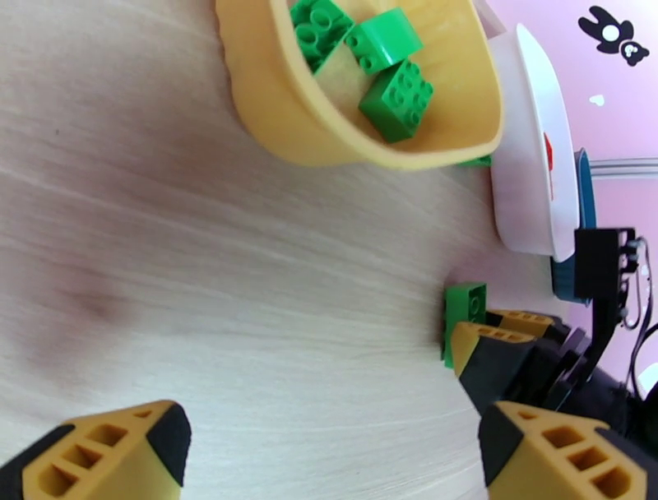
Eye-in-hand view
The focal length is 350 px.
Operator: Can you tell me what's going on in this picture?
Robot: A wrist or gripper camera looks down at a pale wood-look table with a yellow tub of green toy bricks, other containers beside it, and another black and yellow gripper at the right next to a green brick.
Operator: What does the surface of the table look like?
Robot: It has a pale wood-grain look with light streaks running across it.
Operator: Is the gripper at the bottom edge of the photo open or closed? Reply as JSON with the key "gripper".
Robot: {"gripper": "open"}
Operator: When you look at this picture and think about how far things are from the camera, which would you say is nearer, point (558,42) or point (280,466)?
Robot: point (280,466)
